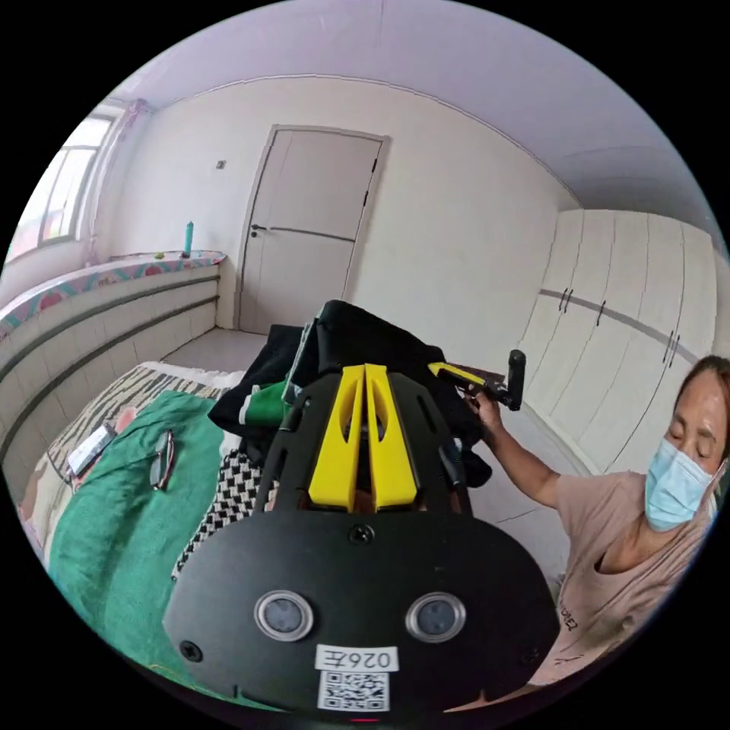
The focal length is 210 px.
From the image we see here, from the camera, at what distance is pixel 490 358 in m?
2.413

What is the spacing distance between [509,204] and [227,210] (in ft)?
9.553

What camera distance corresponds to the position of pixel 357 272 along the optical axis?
1892 mm

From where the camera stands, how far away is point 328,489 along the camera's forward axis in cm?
6.3

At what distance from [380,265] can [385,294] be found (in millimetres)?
292

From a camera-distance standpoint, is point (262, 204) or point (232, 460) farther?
point (262, 204)

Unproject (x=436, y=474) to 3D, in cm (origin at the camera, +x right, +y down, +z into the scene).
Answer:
(2.4, 3.6, 6.8)

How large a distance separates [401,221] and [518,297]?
161.0 cm

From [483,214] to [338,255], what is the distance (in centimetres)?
156.0

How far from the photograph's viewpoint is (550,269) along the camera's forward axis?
1911 millimetres

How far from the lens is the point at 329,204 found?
157.3 centimetres

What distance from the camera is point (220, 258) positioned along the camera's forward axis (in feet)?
5.145

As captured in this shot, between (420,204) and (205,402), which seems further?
(420,204)

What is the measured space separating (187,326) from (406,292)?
204.6cm

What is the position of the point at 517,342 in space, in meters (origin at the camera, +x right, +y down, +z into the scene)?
(1.911, -0.354, 2.355)

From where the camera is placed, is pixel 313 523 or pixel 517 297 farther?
pixel 517 297

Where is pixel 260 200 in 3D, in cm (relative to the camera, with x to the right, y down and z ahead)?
(-100.4, -157.2, 146.0)

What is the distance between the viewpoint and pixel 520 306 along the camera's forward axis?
215.0 cm

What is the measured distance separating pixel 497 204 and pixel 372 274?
1.597 metres

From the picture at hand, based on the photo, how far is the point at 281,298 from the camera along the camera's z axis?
1881 millimetres

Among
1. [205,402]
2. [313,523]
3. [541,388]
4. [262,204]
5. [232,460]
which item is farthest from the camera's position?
[541,388]

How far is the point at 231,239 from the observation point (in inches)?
62.05

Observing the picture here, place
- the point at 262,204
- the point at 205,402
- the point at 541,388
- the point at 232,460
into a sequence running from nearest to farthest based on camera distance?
the point at 232,460, the point at 205,402, the point at 262,204, the point at 541,388
